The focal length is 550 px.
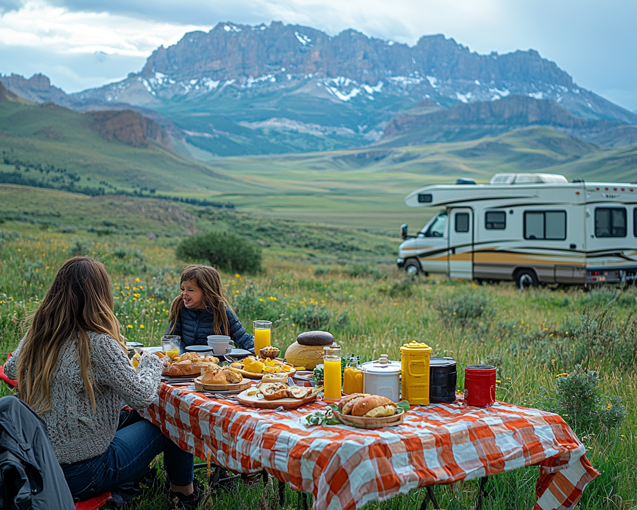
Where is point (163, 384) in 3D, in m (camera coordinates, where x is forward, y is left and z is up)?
(2.94, 0.83, -0.69)

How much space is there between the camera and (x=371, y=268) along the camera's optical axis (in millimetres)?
20766

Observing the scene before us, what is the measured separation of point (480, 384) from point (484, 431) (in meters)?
0.29

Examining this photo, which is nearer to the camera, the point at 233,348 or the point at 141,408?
the point at 141,408

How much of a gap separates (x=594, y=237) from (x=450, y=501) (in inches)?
480

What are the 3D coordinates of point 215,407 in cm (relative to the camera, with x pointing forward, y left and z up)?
(248, 46, -69)

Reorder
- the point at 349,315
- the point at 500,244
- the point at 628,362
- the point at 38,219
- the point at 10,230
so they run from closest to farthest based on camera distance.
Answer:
the point at 628,362, the point at 349,315, the point at 500,244, the point at 10,230, the point at 38,219

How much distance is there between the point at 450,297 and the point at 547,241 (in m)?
3.78

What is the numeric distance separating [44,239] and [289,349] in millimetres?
16663

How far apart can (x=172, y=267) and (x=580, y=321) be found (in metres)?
9.77

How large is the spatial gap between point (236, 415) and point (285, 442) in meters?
0.37

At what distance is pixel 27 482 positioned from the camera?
186 cm

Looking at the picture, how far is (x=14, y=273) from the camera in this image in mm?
9414

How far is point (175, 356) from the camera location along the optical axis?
3.35m

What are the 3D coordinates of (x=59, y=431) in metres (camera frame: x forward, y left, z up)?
(2.61, 1.23, -0.83)

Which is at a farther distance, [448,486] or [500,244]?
[500,244]

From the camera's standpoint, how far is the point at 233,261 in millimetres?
17500

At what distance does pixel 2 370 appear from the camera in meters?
3.06

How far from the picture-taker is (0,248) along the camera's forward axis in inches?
520

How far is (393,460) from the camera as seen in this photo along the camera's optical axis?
1.96m

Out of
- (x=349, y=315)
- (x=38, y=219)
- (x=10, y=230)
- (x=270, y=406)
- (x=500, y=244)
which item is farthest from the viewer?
(x=38, y=219)

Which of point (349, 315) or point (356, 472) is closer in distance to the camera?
point (356, 472)

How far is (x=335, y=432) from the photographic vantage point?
2072mm
